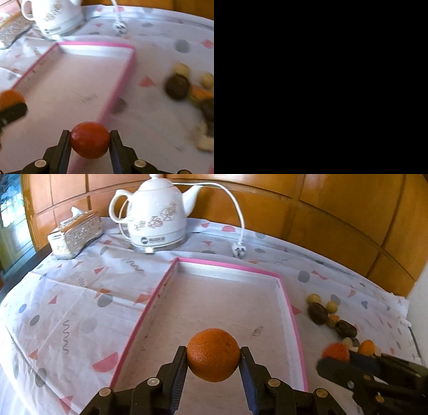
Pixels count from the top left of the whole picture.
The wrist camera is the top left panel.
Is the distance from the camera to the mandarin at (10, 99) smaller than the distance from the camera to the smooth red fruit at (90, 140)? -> no
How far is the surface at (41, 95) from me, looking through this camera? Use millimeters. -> 256 mm
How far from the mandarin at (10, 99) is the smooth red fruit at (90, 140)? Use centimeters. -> 11.4 cm
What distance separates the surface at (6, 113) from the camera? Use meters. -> 0.130 m
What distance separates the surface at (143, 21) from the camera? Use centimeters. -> 39.2 cm
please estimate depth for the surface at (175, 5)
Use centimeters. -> 36.1 cm
